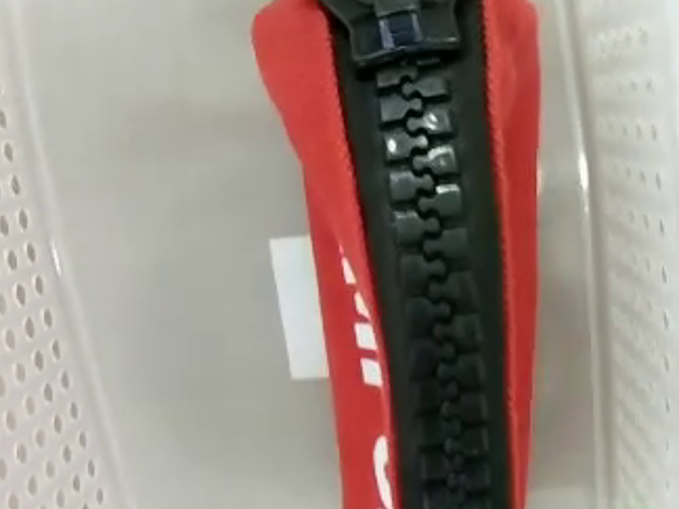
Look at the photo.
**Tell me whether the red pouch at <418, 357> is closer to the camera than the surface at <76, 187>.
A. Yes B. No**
A

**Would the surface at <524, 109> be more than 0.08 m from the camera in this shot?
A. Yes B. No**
A

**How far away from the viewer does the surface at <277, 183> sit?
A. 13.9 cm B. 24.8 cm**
B

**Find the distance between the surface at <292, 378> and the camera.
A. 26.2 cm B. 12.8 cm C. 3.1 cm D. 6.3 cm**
A

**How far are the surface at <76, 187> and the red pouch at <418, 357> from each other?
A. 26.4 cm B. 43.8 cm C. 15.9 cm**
C

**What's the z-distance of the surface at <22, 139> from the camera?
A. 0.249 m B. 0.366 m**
A

